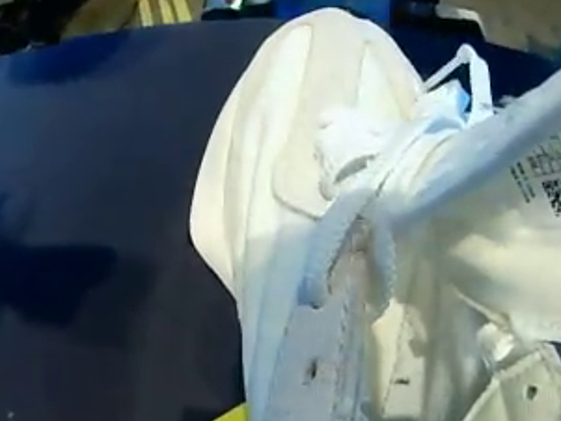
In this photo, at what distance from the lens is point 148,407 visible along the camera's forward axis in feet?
0.755

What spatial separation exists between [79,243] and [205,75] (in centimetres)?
17.9

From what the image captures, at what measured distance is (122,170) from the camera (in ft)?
0.996

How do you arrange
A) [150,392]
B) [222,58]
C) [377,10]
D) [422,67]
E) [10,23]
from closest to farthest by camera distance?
[150,392] → [422,67] → [222,58] → [377,10] → [10,23]

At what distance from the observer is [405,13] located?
2.831 ft

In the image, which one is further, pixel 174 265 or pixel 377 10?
pixel 377 10

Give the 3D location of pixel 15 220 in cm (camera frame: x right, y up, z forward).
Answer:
(-24.1, -0.3, 30.2)

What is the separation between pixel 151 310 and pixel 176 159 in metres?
0.118

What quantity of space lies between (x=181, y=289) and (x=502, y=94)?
11.95 inches

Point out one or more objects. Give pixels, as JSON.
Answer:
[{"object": "shoe", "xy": [420, 265]}]

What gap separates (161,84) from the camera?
1.097 ft

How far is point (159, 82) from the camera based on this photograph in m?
0.336

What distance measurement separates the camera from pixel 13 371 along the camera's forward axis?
9.78 inches

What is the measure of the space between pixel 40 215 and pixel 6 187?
6.8cm

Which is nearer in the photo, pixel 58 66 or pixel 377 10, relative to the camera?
pixel 58 66

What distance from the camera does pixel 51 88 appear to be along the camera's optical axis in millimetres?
363

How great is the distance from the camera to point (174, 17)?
1508 millimetres

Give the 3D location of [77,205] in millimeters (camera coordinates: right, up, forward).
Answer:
(-168, 7, 298)
